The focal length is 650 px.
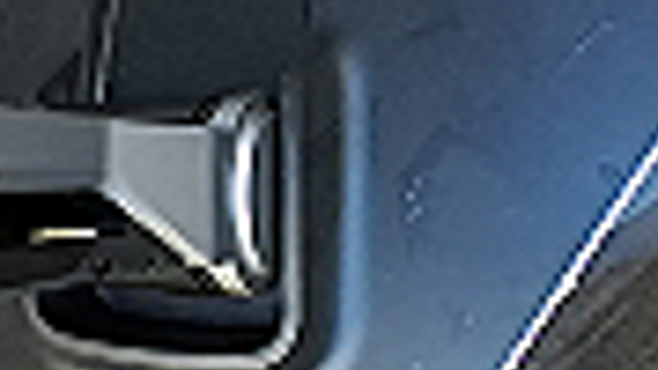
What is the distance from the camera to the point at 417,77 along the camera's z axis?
41.0cm

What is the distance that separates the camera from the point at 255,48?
1.562 feet

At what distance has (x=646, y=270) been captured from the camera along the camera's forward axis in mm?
657

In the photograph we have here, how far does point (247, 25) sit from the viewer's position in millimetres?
481

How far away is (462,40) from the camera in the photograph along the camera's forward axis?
1.323 feet

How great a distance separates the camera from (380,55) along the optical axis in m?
0.42

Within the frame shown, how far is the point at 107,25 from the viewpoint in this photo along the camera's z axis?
515 mm

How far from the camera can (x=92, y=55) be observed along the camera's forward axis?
50.9 centimetres
